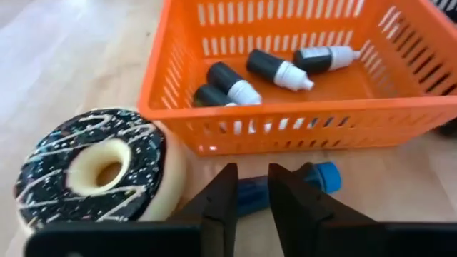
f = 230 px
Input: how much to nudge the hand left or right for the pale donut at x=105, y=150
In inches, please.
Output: 3.0 in left
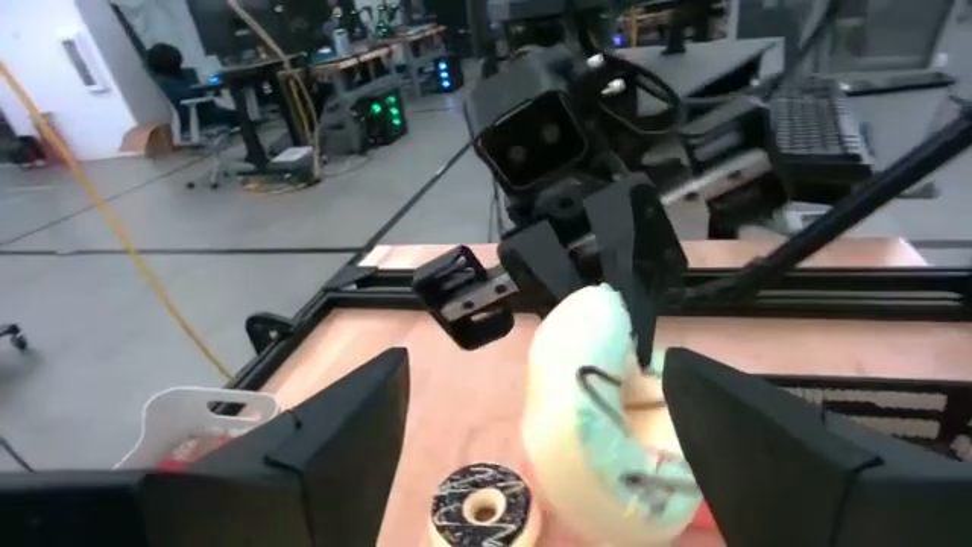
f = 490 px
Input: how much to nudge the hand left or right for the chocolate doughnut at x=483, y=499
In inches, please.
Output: 0.6 in left
